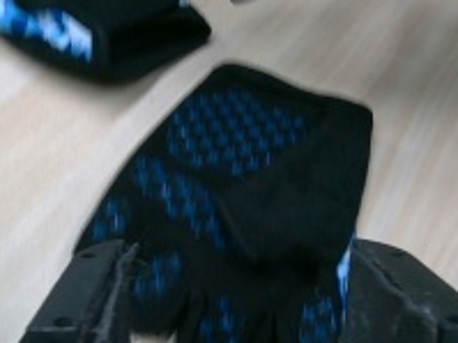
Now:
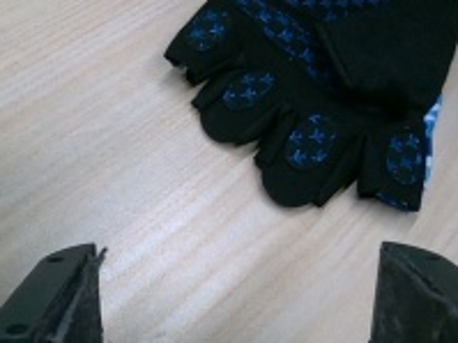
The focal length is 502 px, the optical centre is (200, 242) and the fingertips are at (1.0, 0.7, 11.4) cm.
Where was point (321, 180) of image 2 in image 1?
out of view
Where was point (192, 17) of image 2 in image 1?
[94, 210]
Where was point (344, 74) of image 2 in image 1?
[248, 250]
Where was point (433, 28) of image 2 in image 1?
[339, 164]
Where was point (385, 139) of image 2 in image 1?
[296, 311]
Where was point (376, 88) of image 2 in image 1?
[283, 254]
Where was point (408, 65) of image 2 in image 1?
[314, 220]
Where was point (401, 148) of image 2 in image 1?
[314, 316]
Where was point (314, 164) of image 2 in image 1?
out of view
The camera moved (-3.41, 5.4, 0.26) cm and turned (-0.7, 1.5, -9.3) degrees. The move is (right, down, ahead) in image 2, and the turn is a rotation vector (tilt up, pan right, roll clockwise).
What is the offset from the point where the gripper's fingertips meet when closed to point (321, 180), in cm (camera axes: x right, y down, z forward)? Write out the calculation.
Same point in image 1: out of view, so can't triangulate
Estimated depth ≈ 14.6 cm
Right of the camera = (x - centre x) * depth / focal length = (321 - 200) * 14.6 / 502 = 3.5 cm
Down from the camera = (y - centre y) * depth / focal length = (180 - 242) * 14.6 / 502 = -1.8 cm
Offset = (right, down, depth) - fingertips = (3.5, -1.8, 14.6) - (1.0, 0.7, 11.4) = (2.5, -2.5, 3.2) cm
Between the fingers? no
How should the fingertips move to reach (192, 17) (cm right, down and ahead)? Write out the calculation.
Same point in image 1: (94, 210)
Lens distortion: small
With the camera's turn undone = (94, 210) rotated by (0.7, -1.5, 9.3) degrees = (87, 186)
Disparity in y = 186 - 17 = 169 px
Pixels from centre = 186 - 242 = -56 px
Depth = (focal length * move down - pixels from centre * move ahead) / disparity = (502 * 5.4 - (-56) * 0.26) / 169 = (2710.8 - (-14.56)) / 169 = 2725.36 / 169 = 16.1 cm
Right of the camera = (x - centre x) * depth / focal length = (192 - 200) * 16.1 / 502 = -0.3 cm
Down from the camera = (y - centre y) * depth / focal length = (17 - 242) * 16.1 / 502 = -7.2 cm
Offset = (right, down, depth) - fingertips = (-0.3, -7.2, 16.1) - (1.0, 0.7, 11.4) = (-1.3, -7.9, 4.7) cm
Between the fingers? no
